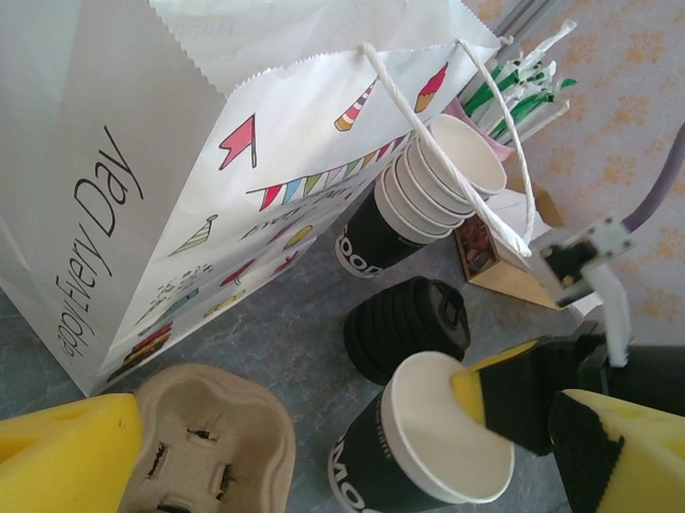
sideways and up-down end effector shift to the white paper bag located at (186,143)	39 mm left, then 52 mm up
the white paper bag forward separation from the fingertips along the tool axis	37 mm
